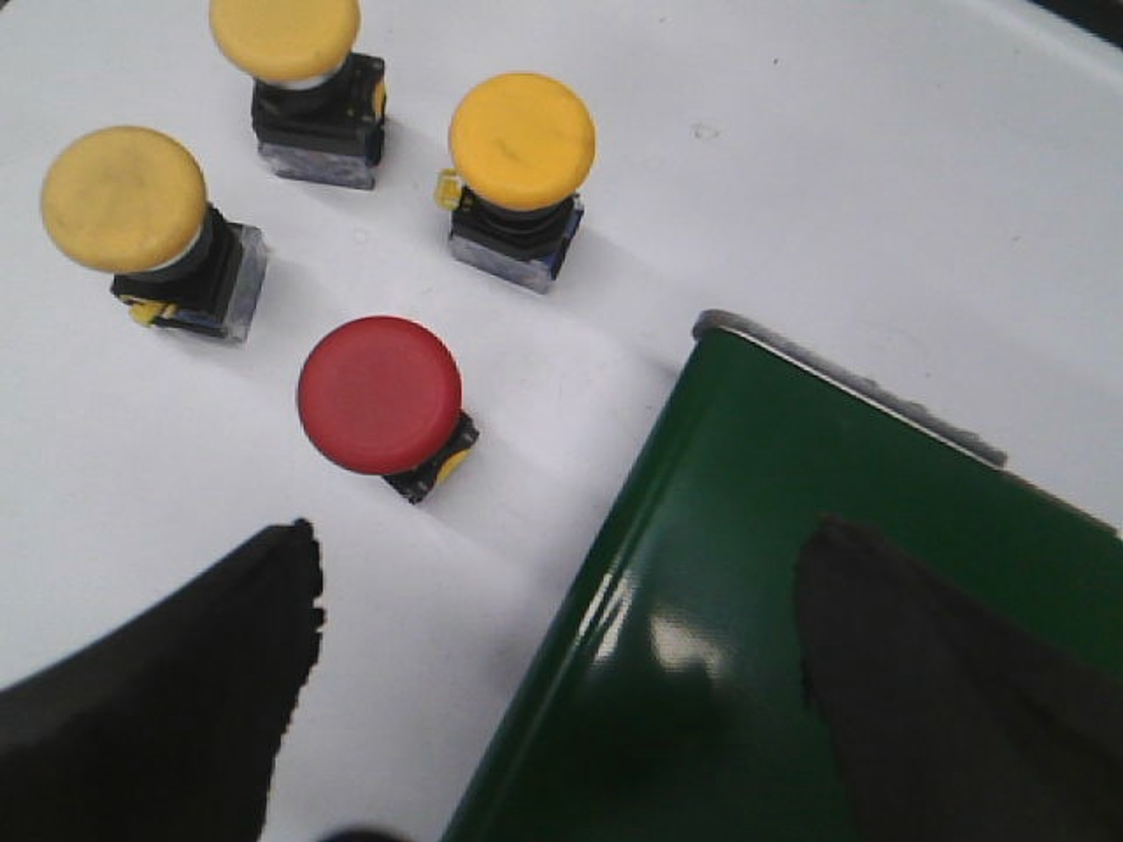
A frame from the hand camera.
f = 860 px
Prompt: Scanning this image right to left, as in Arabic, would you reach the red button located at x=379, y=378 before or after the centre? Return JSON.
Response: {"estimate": "after"}

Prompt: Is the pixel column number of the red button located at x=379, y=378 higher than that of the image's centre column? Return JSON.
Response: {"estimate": "no"}

